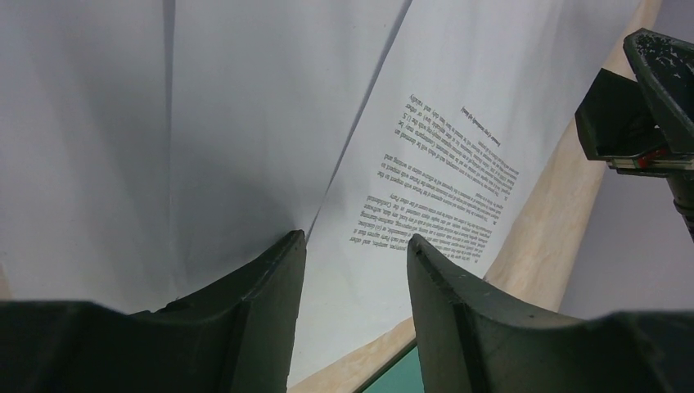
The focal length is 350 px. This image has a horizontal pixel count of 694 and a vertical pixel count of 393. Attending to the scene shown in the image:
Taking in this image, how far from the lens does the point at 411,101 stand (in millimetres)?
171

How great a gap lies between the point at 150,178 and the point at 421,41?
12.7 centimetres

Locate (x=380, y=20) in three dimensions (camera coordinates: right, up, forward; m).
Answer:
(0.011, 0.071, 0.141)

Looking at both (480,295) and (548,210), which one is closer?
(480,295)

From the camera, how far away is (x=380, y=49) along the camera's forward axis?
0.147 metres

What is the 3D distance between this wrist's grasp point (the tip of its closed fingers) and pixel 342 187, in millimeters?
26

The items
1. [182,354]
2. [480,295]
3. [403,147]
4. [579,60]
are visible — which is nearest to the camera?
[182,354]

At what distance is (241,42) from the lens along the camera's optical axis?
4.28 inches

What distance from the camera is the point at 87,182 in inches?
3.70

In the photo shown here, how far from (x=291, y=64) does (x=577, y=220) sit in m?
0.513

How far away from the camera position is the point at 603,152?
286mm

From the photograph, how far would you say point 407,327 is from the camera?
254 mm

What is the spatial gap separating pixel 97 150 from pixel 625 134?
34.8cm

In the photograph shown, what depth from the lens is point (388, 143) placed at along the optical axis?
170 mm

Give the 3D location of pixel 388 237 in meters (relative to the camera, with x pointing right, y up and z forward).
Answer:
(0.020, -0.023, 0.197)

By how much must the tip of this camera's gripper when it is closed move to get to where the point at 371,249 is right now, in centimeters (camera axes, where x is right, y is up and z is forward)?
(1.0, -0.9, 4.1)

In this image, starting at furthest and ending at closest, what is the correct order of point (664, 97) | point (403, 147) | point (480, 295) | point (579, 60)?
1. point (579, 60)
2. point (664, 97)
3. point (403, 147)
4. point (480, 295)

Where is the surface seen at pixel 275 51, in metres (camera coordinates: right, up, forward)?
(-0.026, 0.048, 0.117)

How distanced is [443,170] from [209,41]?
148 mm

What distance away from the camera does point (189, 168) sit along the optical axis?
0.365ft

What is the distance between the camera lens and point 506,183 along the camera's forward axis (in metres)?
0.283

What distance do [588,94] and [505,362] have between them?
12.07 inches

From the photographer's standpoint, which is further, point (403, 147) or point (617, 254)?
point (617, 254)

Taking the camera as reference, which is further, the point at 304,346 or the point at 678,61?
the point at 678,61

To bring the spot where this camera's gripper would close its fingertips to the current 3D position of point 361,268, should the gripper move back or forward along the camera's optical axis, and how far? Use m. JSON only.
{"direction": "forward", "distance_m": 0.041}

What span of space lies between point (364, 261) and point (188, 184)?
0.344ft

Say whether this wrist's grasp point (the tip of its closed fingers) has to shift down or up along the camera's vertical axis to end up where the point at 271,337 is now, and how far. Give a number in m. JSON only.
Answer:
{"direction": "down", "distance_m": 0.017}
